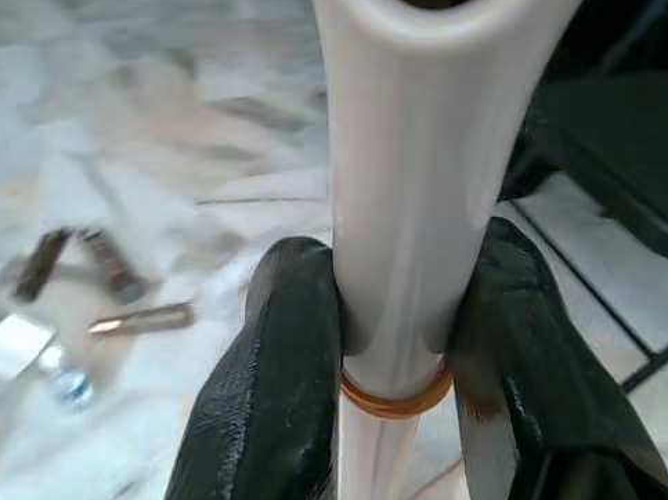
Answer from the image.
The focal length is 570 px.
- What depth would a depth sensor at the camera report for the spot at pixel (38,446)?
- It's roughly 84.3 centimetres from the lens.
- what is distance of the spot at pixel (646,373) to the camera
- It's 78.3 centimetres away.
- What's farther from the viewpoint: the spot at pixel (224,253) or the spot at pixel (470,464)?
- I'd go with the spot at pixel (224,253).
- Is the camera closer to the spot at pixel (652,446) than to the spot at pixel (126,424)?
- Yes
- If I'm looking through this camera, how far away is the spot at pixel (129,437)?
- I'd estimate 85.5 centimetres.
